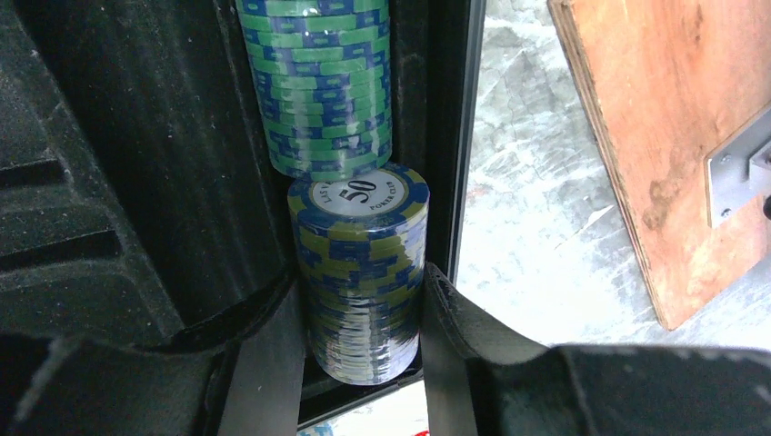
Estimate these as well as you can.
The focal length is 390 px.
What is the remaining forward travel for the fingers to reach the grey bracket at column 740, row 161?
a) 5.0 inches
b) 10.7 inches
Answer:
a) 5.0 inches
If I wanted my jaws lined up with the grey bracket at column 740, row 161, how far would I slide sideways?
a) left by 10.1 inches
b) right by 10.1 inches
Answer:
b) right by 10.1 inches
